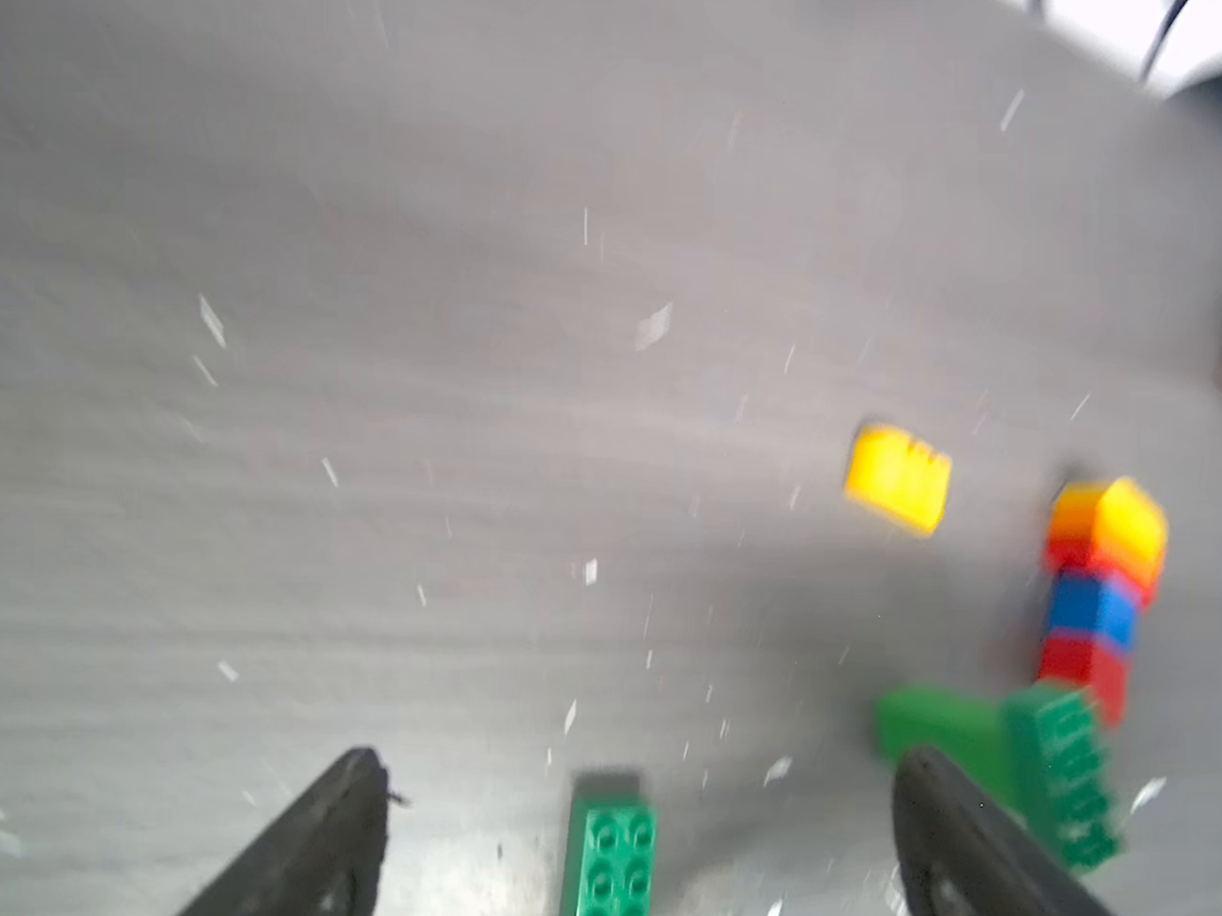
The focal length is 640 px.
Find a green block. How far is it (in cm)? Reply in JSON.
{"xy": [926, 716], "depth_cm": 30.4}
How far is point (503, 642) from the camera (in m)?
0.27
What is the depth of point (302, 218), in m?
0.26
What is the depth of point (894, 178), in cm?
41.2
